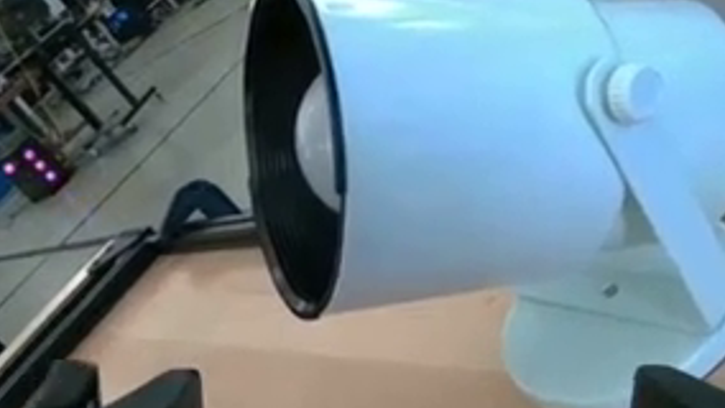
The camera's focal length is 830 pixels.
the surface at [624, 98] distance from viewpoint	23.7 centimeters
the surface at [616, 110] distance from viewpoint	24.1 centimeters
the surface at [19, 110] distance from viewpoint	502.5 centimeters
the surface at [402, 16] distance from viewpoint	23.7 centimeters
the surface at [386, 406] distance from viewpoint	38.9 centimeters
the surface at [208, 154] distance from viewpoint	399.1 centimeters
